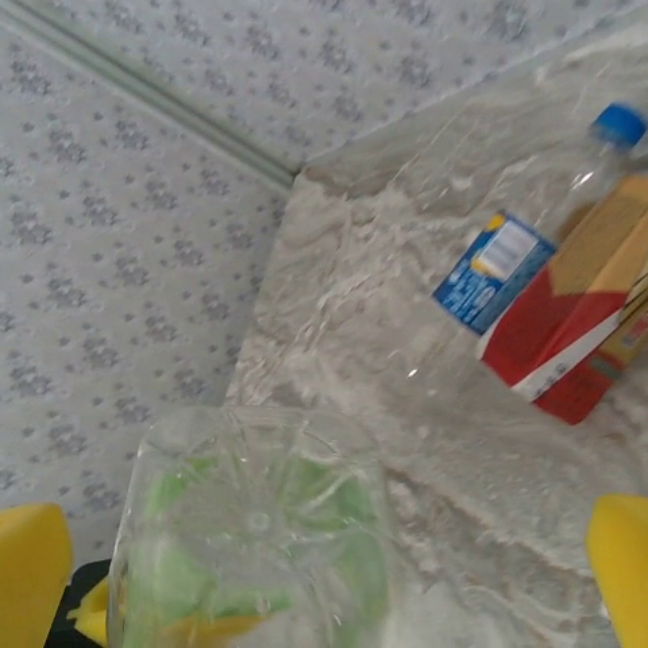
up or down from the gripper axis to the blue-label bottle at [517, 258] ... down
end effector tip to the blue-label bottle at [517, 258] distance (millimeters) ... 295
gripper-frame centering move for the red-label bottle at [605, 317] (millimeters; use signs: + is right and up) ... (151, -44)
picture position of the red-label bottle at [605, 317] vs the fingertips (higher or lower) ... higher
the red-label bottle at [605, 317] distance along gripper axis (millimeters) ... 185
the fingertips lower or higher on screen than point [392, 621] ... higher
